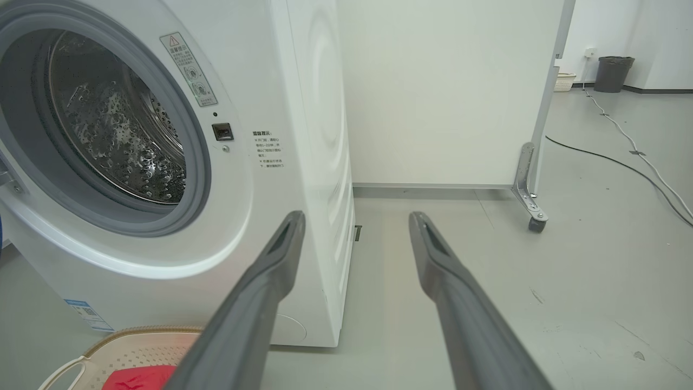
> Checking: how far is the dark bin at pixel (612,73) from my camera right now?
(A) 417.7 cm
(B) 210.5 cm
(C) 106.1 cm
B
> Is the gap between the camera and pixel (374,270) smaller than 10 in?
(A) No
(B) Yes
A
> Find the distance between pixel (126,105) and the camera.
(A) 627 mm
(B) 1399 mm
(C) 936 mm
A
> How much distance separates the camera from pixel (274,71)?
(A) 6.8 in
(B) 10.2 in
B
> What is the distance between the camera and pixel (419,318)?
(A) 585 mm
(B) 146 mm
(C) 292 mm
A
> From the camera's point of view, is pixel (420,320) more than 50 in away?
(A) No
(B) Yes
A
